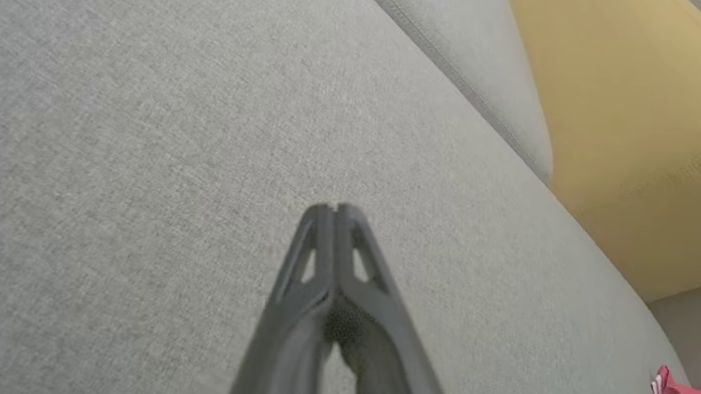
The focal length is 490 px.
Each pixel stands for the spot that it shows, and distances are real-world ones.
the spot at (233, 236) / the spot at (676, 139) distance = 32 in.
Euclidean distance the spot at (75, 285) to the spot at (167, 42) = 4 in.
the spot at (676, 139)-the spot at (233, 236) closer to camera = The spot at (233, 236).
